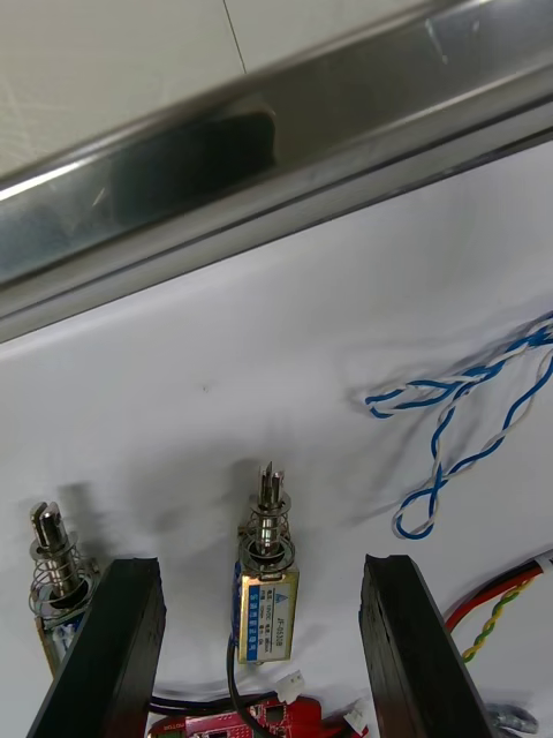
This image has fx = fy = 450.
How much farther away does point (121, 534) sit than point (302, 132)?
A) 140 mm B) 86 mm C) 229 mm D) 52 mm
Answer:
D) 52 mm
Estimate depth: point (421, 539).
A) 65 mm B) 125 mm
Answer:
B) 125 mm
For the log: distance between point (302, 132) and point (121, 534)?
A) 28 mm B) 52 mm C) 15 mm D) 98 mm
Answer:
D) 98 mm
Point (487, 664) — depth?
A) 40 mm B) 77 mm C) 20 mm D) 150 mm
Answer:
D) 150 mm
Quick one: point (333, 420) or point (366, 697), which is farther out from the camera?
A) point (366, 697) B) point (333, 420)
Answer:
A) point (366, 697)
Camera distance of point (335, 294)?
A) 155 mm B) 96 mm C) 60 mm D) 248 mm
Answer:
B) 96 mm
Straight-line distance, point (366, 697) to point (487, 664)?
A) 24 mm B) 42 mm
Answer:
B) 42 mm
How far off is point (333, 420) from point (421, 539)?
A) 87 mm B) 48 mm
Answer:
B) 48 mm
